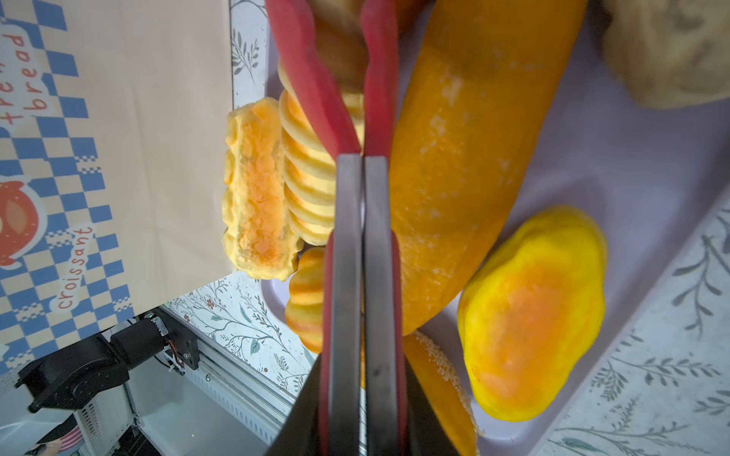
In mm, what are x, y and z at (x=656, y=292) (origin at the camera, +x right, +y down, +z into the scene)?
(157, 35, 136)

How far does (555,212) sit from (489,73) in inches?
2.83

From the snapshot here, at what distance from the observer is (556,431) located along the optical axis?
180 millimetres

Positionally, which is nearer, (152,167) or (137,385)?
(152,167)

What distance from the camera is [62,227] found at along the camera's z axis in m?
0.171

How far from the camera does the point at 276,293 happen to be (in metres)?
0.284

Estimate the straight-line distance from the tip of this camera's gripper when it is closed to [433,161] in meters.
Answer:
0.087

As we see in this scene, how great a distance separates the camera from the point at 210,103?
0.223m

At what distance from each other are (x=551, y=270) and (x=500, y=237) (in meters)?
0.043

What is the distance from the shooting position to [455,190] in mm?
118

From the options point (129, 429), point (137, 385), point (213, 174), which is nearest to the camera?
point (213, 174)

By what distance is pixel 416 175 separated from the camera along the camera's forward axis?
0.124m

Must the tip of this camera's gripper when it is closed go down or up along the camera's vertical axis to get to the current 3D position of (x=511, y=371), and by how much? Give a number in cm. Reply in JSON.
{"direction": "down", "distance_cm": 2.6}

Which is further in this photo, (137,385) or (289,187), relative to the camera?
(137,385)

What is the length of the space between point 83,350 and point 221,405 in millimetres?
212

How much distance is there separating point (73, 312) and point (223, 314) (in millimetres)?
178

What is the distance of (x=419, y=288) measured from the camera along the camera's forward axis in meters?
0.137

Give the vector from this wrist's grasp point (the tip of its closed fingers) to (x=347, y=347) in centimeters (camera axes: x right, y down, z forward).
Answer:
(-0.3, -2.1, -3.0)

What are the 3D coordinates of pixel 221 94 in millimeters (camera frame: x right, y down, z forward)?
(-127, -108, 230)

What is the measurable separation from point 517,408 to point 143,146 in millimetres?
300

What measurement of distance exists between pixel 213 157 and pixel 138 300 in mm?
139

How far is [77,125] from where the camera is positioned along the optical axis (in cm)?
16.2

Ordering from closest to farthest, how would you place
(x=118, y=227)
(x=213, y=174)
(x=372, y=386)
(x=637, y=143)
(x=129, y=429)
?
(x=372, y=386) < (x=637, y=143) < (x=118, y=227) < (x=213, y=174) < (x=129, y=429)

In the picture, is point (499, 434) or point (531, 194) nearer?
point (531, 194)

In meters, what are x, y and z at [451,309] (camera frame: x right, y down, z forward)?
(0.066, 0.061, 0.191)

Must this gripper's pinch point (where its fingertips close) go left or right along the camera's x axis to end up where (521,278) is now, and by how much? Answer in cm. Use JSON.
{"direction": "right", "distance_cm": 8.0}

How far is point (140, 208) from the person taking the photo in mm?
204
